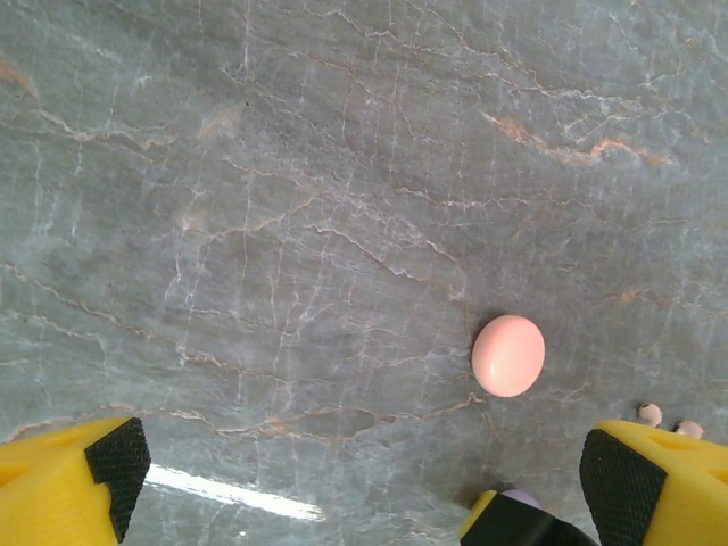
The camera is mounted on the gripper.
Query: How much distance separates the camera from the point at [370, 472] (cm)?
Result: 25.1 centimeters or so.
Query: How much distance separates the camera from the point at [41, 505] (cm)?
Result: 6.2 centimeters or so.
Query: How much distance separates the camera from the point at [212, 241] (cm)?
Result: 19.6 centimeters or so.
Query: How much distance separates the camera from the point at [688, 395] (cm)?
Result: 39.0 centimeters or so.
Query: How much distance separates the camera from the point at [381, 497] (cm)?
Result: 25.7 centimeters or so.
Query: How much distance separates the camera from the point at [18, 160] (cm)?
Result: 16.2 centimeters or so.
